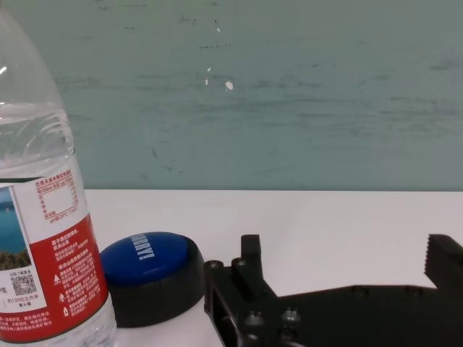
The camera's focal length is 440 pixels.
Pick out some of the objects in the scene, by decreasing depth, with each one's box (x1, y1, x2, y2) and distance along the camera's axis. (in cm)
blue and black button: [101, 232, 204, 327]; 28.5 cm
clear plastic water bottle: [0, 0, 116, 347]; 22.2 cm

